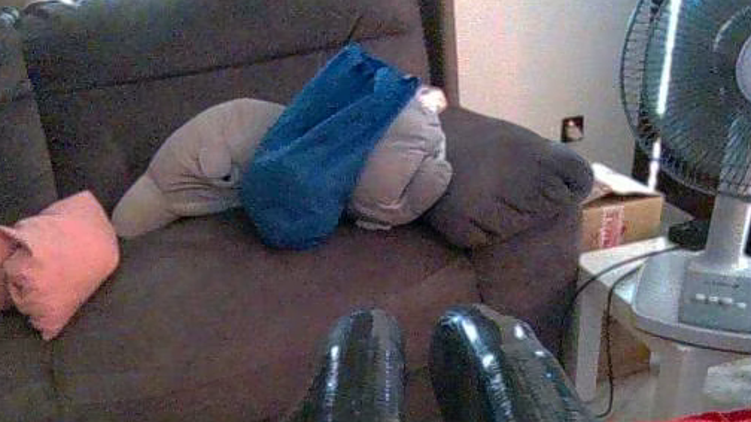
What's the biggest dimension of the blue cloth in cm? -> It's about 36.0cm long.
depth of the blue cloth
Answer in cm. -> Around 96.2cm.
